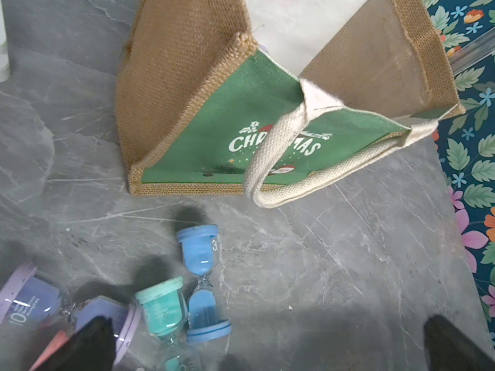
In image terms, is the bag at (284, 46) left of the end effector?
No
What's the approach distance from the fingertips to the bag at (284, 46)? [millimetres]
394
